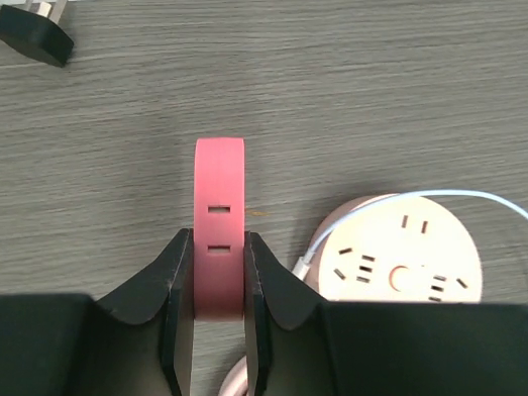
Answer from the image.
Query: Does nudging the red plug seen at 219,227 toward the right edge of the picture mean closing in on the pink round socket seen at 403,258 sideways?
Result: Yes.
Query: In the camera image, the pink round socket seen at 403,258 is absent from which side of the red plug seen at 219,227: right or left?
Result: Left.
